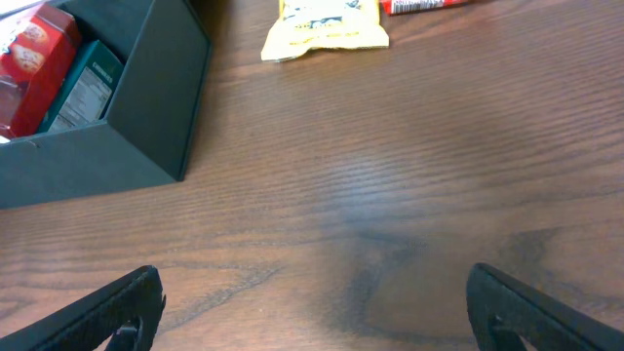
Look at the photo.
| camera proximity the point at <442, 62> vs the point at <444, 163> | The point at <444, 163> |
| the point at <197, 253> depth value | 22 centimeters |
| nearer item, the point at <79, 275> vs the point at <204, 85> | The point at <79, 275> |
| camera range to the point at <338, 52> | 29 centimeters |
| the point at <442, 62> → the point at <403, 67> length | 3 centimeters |
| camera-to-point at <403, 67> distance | 26 centimeters |
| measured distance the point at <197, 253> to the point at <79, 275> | 10 centimeters |
